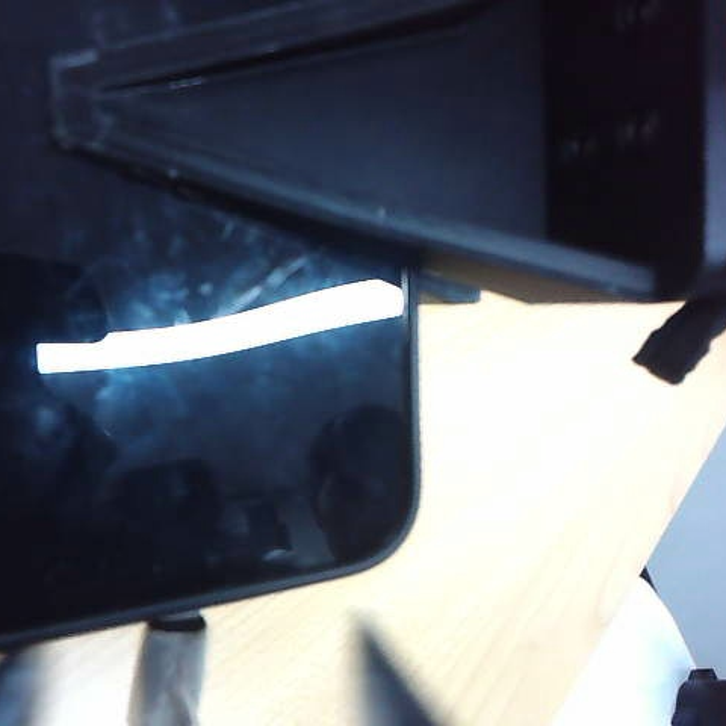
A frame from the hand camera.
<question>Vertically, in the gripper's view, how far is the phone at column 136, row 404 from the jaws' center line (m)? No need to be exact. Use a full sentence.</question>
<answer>The TCP, moving up or down in the tool frame to center on the phone, needs to go 0.03 m up.</answer>
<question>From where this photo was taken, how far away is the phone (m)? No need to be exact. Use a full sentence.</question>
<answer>As far as I can tell, the phone is 0.09 m from the camera.</answer>
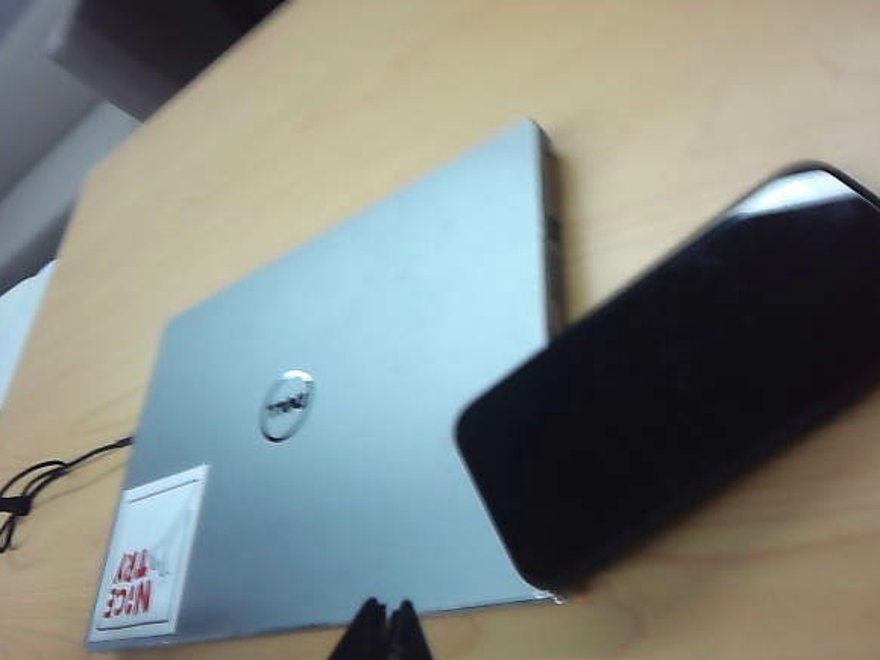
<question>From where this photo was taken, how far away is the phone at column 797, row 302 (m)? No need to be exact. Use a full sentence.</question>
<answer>As far as I can tell, the phone is 0.22 m from the camera.</answer>
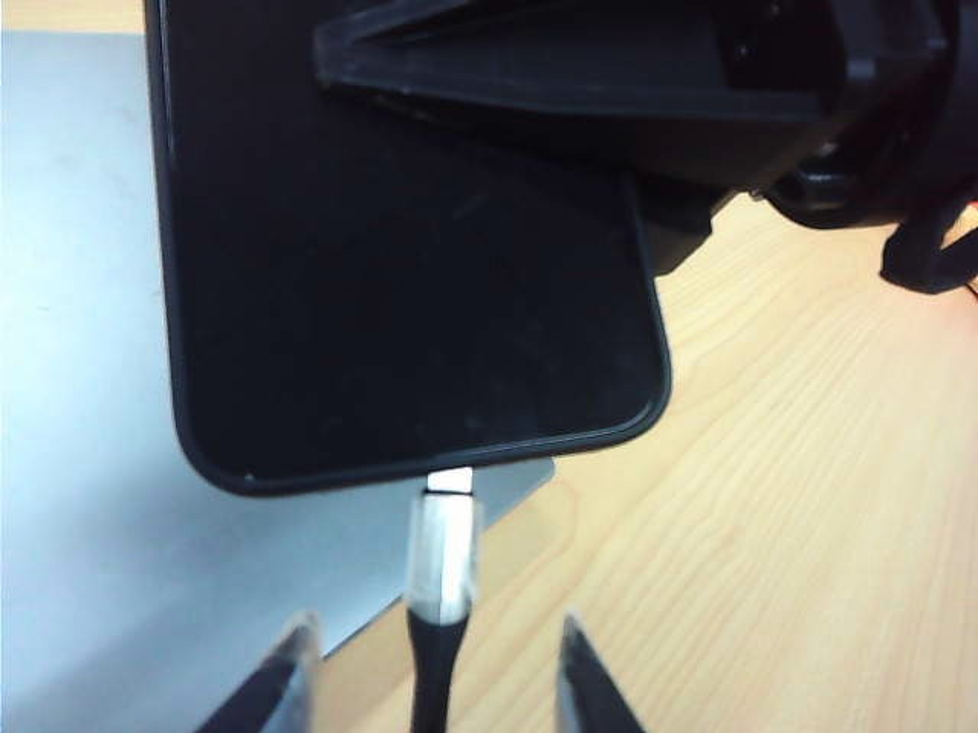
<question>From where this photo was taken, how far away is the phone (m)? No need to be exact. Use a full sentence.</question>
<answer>As far as I can tell, the phone is 0.11 m from the camera.</answer>
